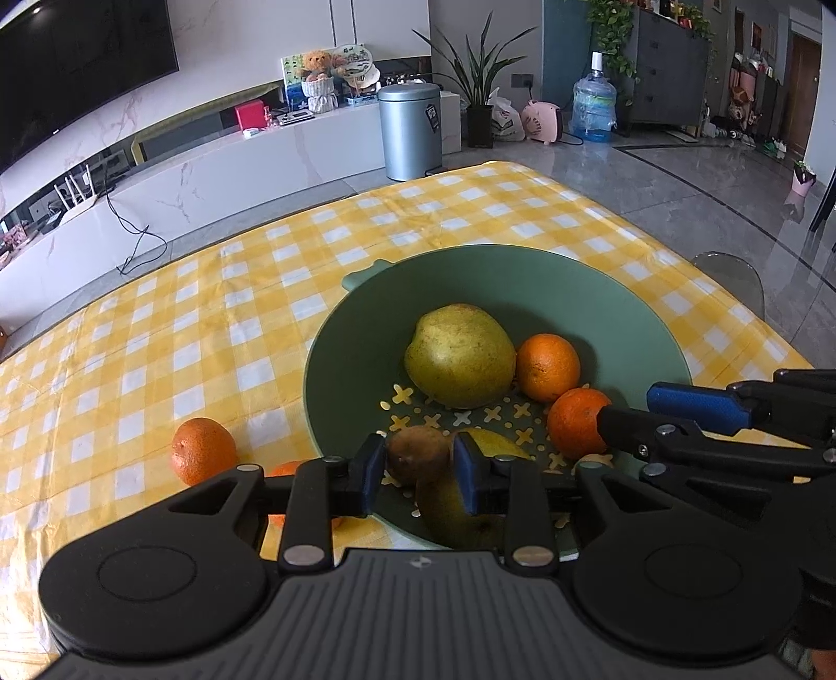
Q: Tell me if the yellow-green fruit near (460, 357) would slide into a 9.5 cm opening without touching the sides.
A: yes
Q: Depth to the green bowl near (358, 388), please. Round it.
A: About 23 cm from the camera.
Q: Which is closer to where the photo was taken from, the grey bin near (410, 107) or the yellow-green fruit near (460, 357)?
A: the yellow-green fruit
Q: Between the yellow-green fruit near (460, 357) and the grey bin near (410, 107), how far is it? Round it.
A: About 142 cm, straight-line.
